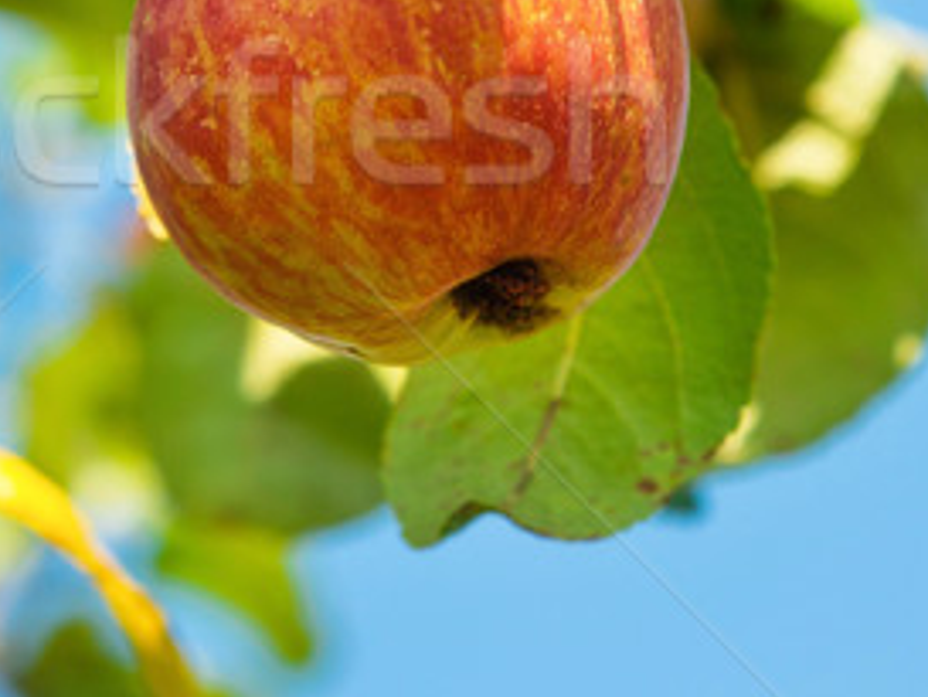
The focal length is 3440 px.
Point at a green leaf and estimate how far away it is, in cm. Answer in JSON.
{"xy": [603, 375], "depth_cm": 46.7}
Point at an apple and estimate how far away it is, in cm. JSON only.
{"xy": [409, 79], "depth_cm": 40.3}
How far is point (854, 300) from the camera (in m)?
0.586
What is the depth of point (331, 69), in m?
0.403
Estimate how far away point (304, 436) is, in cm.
62.6
